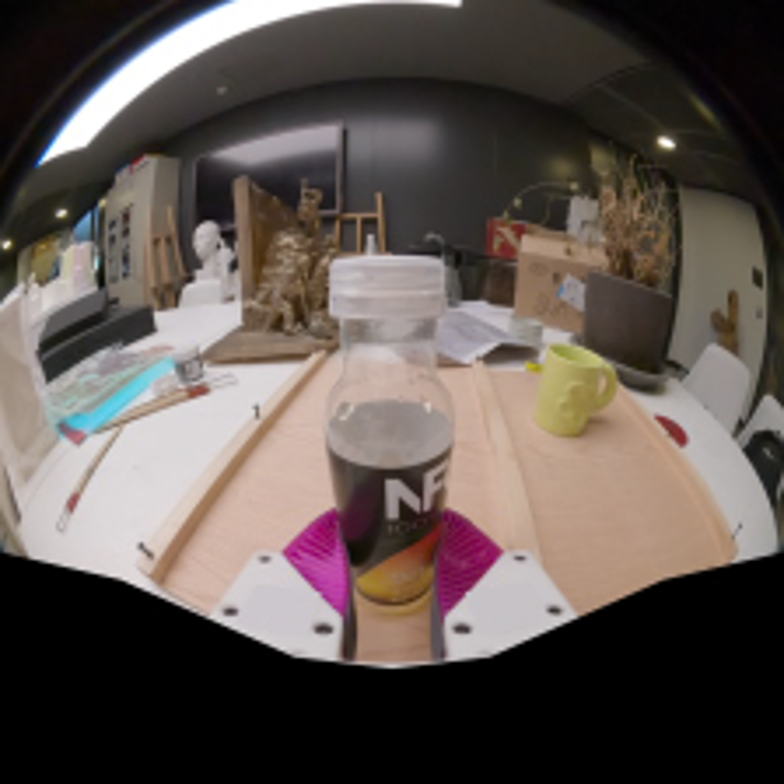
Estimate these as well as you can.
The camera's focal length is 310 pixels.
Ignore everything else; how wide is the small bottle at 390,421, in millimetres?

40 mm

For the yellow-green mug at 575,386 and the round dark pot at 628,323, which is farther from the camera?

the round dark pot

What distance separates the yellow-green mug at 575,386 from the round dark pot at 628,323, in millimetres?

309 mm

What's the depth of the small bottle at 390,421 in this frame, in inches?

3.5 in

